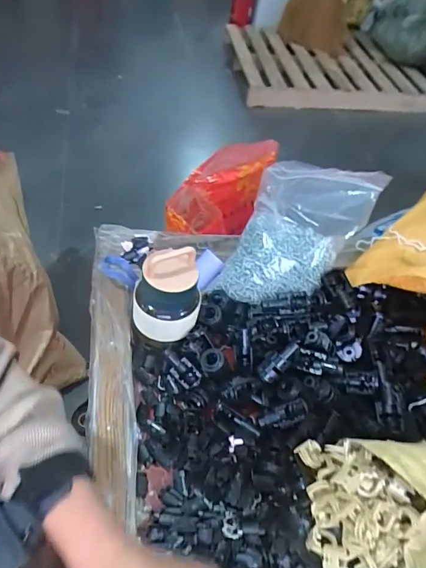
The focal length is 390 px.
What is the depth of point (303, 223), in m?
0.41
